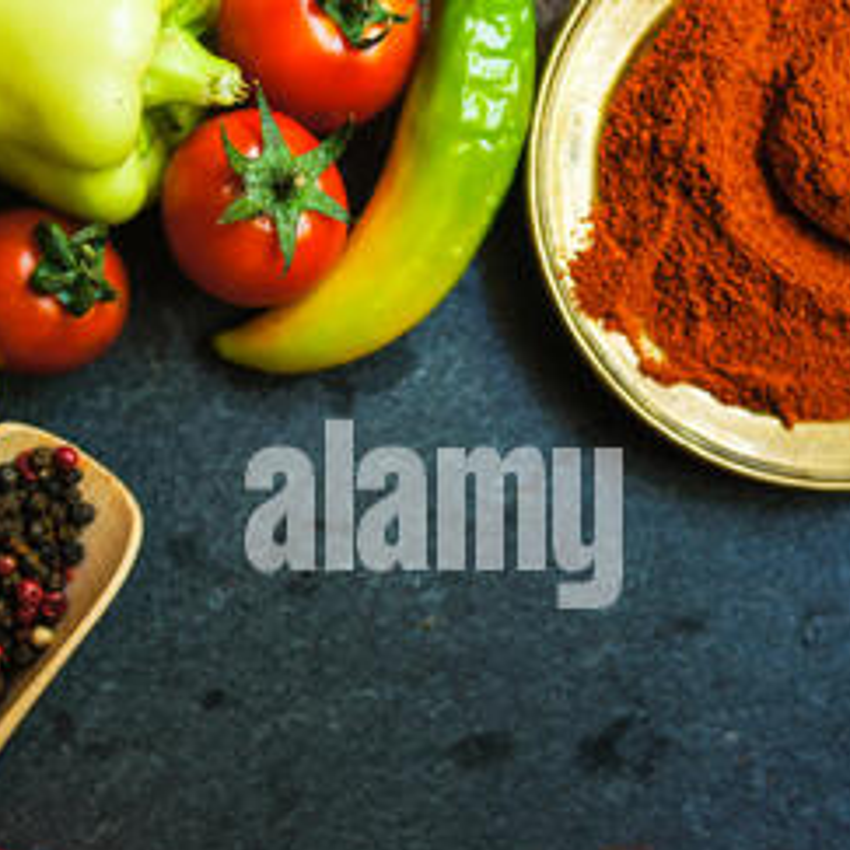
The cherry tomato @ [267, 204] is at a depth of 39 cm.
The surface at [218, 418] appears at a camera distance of 42 cm.
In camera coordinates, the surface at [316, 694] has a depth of 43 cm.
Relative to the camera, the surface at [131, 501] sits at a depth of 41 cm.
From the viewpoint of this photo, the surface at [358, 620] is 43 cm away.
